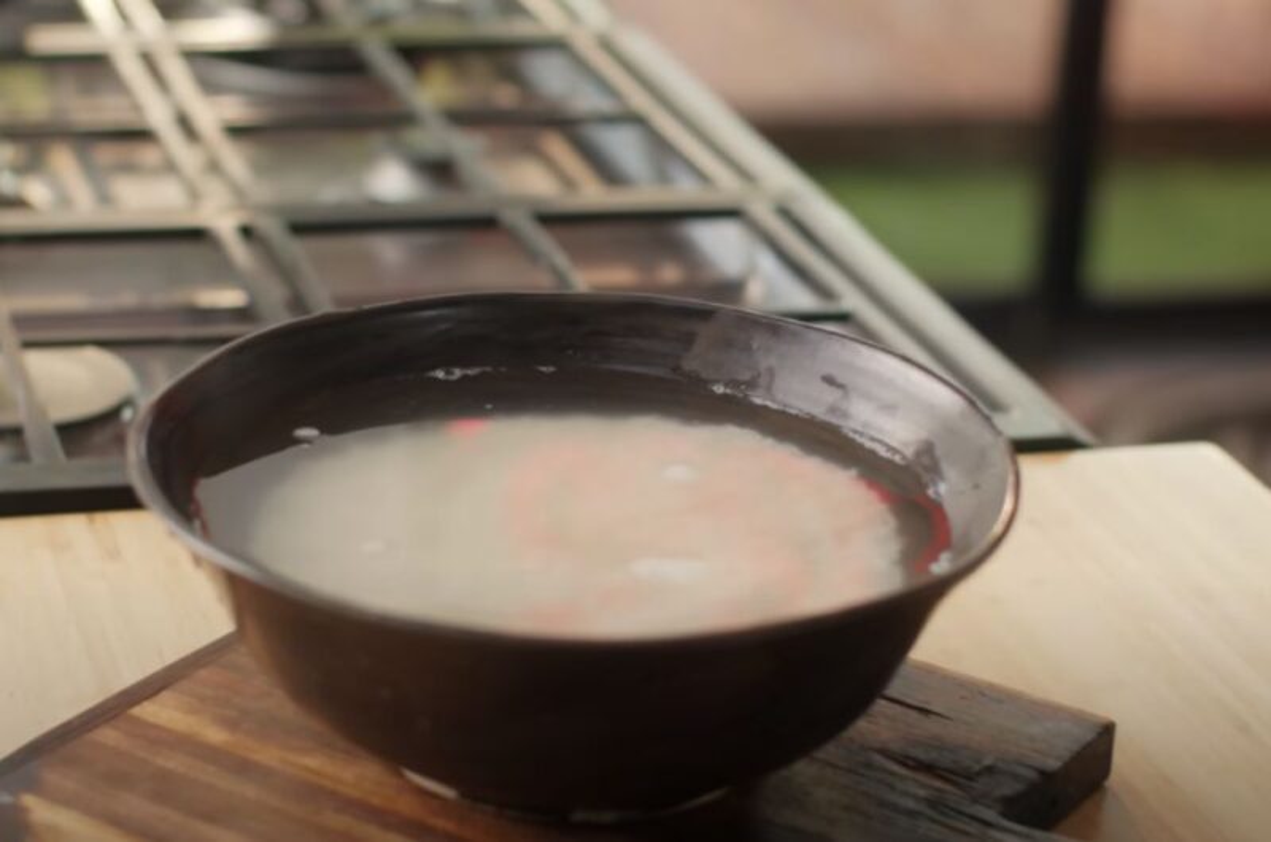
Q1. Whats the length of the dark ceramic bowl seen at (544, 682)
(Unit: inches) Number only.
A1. 8.2

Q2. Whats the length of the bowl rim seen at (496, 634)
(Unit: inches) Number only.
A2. 8.4

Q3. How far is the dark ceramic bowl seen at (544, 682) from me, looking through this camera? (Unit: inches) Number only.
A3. 26.4

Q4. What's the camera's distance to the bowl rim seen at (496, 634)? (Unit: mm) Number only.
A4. 657

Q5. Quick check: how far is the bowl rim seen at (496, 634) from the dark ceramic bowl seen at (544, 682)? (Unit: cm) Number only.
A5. 2.1

